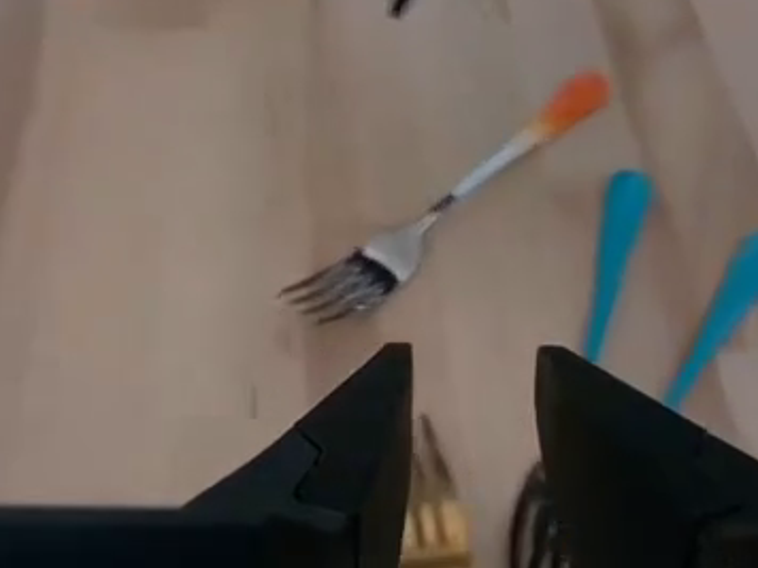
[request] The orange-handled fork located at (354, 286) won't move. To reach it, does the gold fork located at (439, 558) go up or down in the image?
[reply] up
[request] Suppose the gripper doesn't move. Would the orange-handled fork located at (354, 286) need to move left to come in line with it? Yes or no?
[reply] No.
